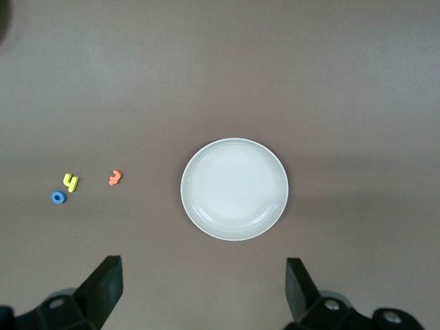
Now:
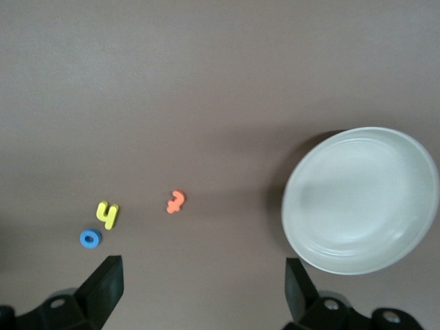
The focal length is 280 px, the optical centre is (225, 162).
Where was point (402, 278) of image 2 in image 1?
[274, 249]
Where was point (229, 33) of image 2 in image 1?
[152, 71]
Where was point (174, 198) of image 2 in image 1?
[114, 175]
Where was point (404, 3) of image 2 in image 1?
[265, 60]
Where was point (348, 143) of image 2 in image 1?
[228, 147]
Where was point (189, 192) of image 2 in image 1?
[124, 171]
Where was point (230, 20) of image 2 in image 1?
[153, 63]
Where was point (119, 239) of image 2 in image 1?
[77, 199]
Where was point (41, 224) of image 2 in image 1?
[27, 184]
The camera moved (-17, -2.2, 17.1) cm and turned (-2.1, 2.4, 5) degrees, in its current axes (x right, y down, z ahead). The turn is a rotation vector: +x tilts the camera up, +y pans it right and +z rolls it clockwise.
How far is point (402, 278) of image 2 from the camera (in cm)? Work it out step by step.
Match in image 1: (274, 249)
Lens distortion: small
Corrected for the turn = (274, 249) rotated by (2.1, -2.4, -5) degrees = (268, 233)
Disparity in x = 268 − 402 = -134 px
Pixels from centre = 268 − 225 = 43 px
Depth = (focal length × move right − pixels from centre × move ahead) / disparity = (280 × (-17) − 43 × 17.1) / (-134) = (-4760 − 735.3) / (-134) = -5495.3 / (-134) = 41.0 cm
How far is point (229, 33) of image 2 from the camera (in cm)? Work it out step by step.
Match in image 1: (152, 71)
Lens distortion: small
Corrected for the turn = (152, 71) rotated by (2.1, -2.4, -5) degrees = (130, 66)
Disparity in x = 130 − 229 = -99 px
Pixels from centre = 130 − 225 = -95 px
Depth = (focal length × move right − pixels from centre × move ahead) / disparity = (280 × (-17) − (-95) × 17.1) / (-99) = (-4760 − (-1624.5)) / (-99) = -3135.5 / (-99) = 31.7 cm
